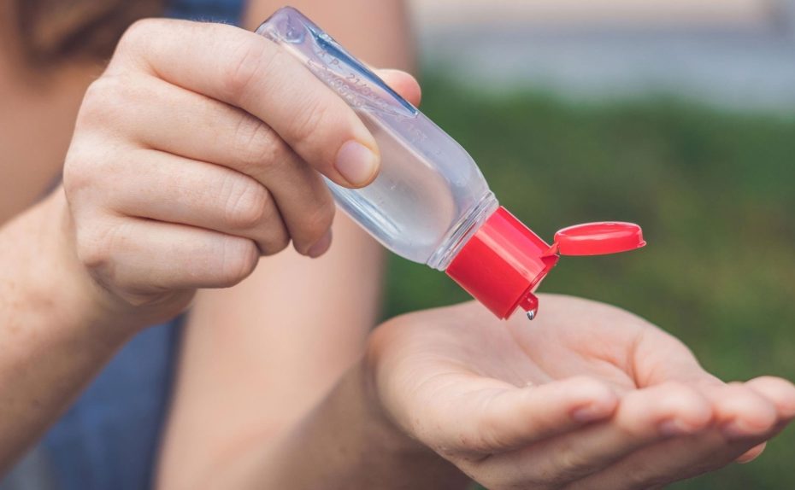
Q1. Check whether the width of the clear plastic bottle at pixel (421, 183) is under 2 centimeters.
A1. no

Q2. Camera-to-clear plastic bottle at pixel (421, 183) range?
A2. roughly 42.8 centimeters

Q3. I need the length of the clear plastic bottle at pixel (421, 183).
A3. roughly 11.0 centimeters

